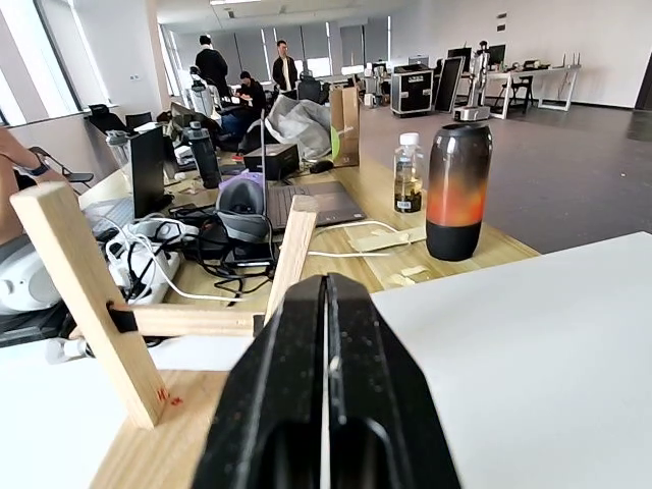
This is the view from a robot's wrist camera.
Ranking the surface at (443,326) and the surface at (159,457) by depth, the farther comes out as the surface at (443,326).
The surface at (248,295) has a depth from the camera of 470 millimetres.
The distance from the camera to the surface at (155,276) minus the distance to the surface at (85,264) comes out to 265 millimetres.
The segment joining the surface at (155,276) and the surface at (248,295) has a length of 141 millimetres.
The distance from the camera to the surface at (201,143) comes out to 844 millimetres.
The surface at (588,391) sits 291 millimetres from the camera.
